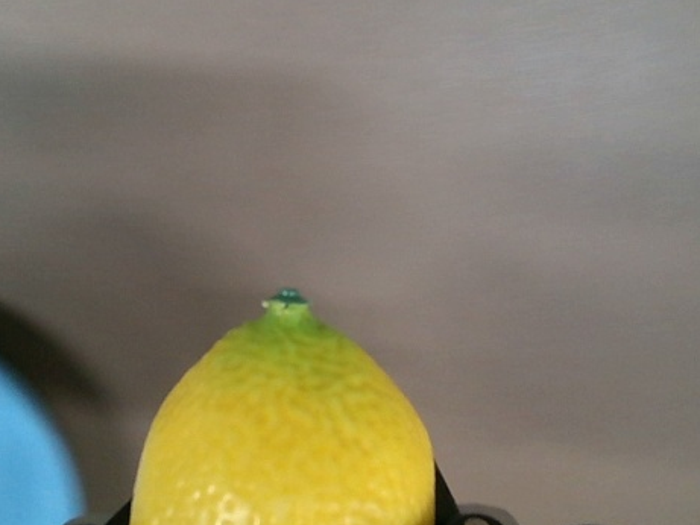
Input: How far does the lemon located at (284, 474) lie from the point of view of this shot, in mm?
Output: 94
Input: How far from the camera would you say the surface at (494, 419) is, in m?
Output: 0.266
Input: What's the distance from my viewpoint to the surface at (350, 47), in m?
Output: 0.218
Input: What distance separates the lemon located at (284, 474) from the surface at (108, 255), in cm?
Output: 17.2
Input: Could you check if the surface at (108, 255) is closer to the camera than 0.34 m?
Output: yes
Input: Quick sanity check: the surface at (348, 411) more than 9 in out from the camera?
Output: no
